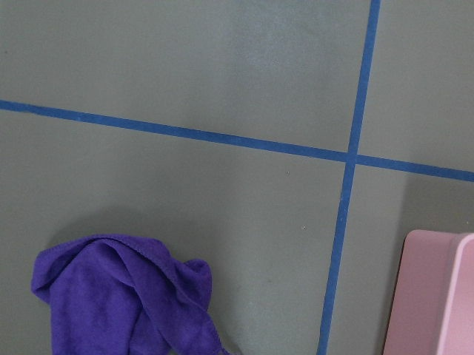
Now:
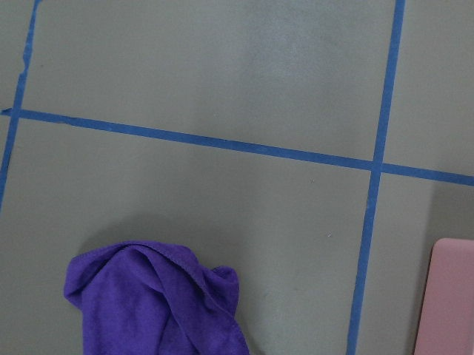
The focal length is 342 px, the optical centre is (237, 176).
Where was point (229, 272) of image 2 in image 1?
[202, 265]
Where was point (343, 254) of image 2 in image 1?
[317, 246]
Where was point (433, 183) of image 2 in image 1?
[407, 174]
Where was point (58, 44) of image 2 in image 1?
[23, 29]
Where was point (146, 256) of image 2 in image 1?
[115, 250]
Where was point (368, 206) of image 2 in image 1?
[342, 198]
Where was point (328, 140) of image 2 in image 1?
[303, 132]
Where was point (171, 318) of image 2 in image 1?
[143, 312]
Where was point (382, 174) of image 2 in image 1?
[356, 165]
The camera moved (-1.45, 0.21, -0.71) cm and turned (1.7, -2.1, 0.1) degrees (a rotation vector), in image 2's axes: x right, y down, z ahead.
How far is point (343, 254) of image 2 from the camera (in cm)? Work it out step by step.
In image 1: (317, 246)
Lens distortion: small
Corrected for the turn = (317, 246) rotated by (-1.7, 2.1, -0.1) degrees = (331, 257)
Disparity in x = 331 - 343 = -12 px
Pixels from centre = 331 - 237 = 94 px
Depth = (focal length × move right - pixels from centre × move ahead) / disparity = (342 × (-1.45) - 94 × (-0.71)) / (-12) = (-495.9 - (-66.74)) / (-12) = -429.16 / (-12) = 35.8 cm
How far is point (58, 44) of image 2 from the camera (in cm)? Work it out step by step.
In image 1: (23, 29)
Lens distortion: small
Corrected for the turn = (23, 29) rotated by (-1.7, 2.1, -0.1) degrees = (42, 44)
Disparity in x = 42 - 58 = -16 px
Pixels from centre = 42 - 237 = -195 px
Depth = (focal length × move right - pixels from centre × move ahead) / disparity = (342 × (-1.45) - (-195) × (-0.71)) / (-16) = (-495.9 - 138.45) / (-16) = -634.35 / (-16) = 39.6 cm
